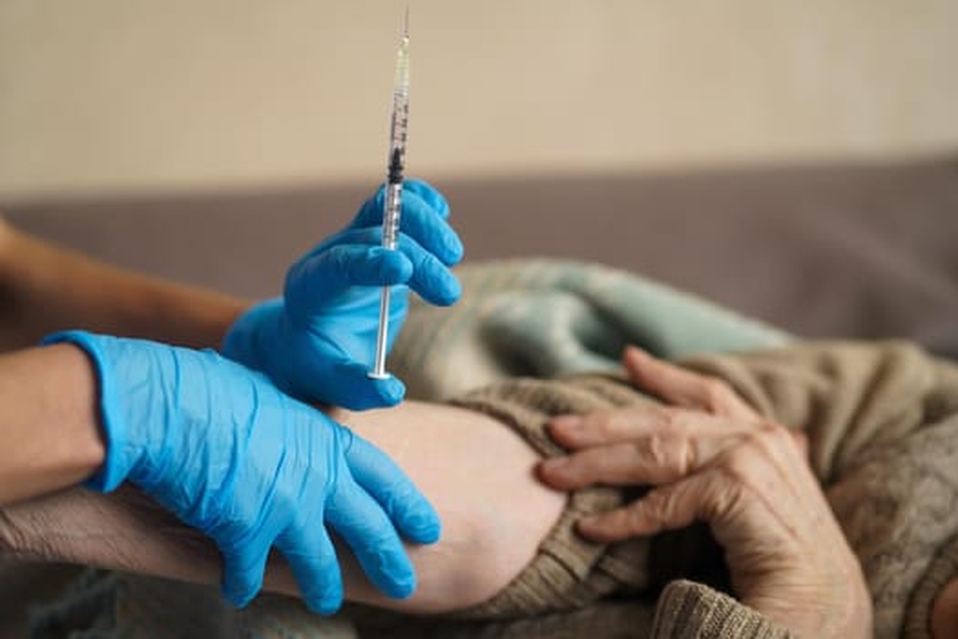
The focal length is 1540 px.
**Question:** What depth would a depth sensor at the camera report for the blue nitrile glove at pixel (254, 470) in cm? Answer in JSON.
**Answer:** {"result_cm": 60.2}

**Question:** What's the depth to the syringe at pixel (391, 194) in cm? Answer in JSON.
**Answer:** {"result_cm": 62.4}

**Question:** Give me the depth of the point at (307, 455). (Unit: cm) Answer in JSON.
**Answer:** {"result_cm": 61.7}

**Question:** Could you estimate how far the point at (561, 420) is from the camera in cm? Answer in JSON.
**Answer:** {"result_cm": 71.6}

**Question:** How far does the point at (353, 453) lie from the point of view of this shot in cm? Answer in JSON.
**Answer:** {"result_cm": 63.7}

